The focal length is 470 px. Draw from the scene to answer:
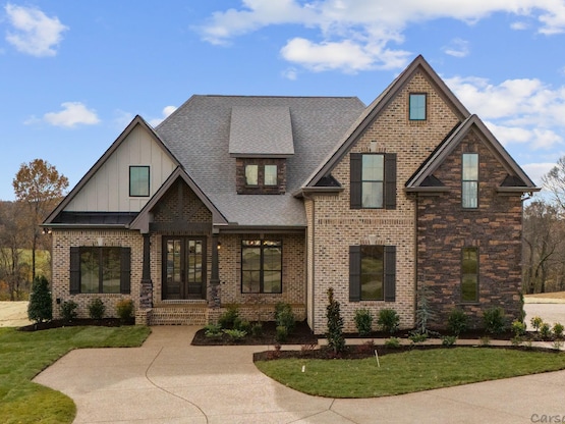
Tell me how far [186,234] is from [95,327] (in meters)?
4.51

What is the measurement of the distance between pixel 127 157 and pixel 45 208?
71.3 ft

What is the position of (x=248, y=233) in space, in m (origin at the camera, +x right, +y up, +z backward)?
(-1.24, -0.80, -17.33)

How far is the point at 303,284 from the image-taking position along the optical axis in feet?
57.8

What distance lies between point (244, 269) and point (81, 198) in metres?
6.59

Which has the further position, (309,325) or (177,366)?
(309,325)

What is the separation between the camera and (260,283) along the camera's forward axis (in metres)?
17.6

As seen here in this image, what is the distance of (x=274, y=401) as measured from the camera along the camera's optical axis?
8851mm

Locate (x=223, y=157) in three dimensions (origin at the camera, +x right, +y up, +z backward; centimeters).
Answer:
(-243, 224, -1934)

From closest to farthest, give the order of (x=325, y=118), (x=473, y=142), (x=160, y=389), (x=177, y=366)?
(x=160, y=389)
(x=177, y=366)
(x=473, y=142)
(x=325, y=118)

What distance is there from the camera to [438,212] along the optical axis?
15.0 meters

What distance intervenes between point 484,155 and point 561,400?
26.5 ft

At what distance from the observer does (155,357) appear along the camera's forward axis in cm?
1207

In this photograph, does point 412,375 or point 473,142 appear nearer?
point 412,375

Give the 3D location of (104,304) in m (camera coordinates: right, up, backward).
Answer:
(-6.54, -3.38, -17.16)

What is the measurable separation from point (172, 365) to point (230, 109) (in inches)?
513

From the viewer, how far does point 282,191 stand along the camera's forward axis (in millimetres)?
18289

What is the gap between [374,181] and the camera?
15131 millimetres

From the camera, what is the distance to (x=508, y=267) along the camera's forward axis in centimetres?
1506

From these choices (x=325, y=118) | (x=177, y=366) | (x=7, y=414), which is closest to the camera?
(x=7, y=414)

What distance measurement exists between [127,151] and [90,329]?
653cm

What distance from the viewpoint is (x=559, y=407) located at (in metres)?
8.57

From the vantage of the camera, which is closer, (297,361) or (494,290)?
(297,361)
